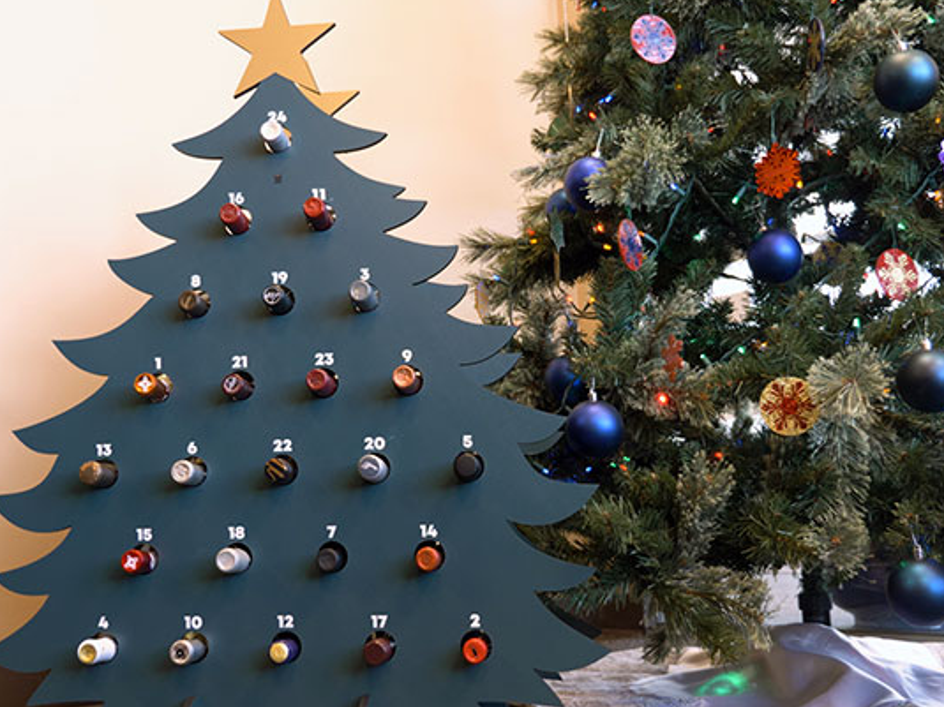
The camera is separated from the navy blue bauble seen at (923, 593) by 1.21 m.
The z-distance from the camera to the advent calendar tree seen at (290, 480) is 1.24 m.
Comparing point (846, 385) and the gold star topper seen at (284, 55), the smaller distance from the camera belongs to point (846, 385).
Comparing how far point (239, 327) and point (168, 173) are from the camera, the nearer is point (239, 327).
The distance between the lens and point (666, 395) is 1.35 m.
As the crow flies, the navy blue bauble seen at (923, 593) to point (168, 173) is 1.22 m.
